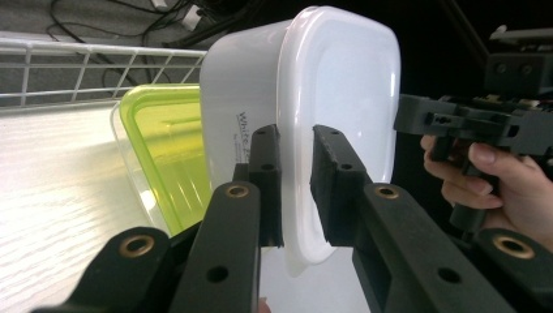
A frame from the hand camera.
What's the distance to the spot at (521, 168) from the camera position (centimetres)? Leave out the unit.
20.5
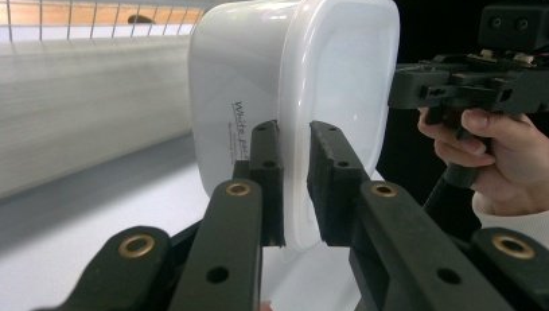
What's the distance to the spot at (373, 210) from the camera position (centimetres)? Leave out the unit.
6.8
